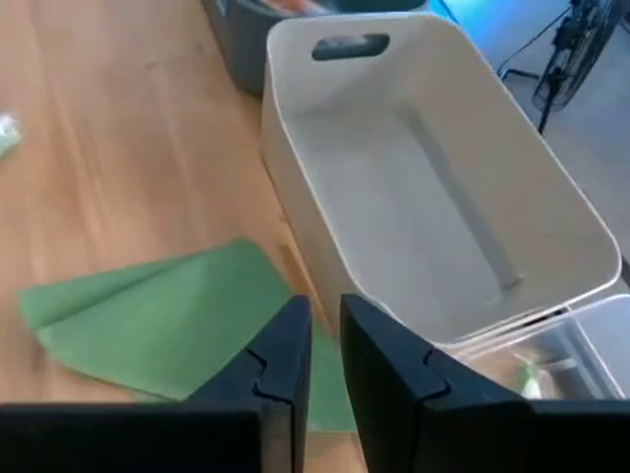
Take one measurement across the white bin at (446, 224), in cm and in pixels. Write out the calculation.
Physical size ≈ 15.1 cm
Edge pixels: (289, 220), (526, 121)
Size in the image = √((526 - 289)² + (220 - 121)²) = 257 px
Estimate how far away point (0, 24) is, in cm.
29.7
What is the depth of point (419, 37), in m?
0.280
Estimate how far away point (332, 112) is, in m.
0.313
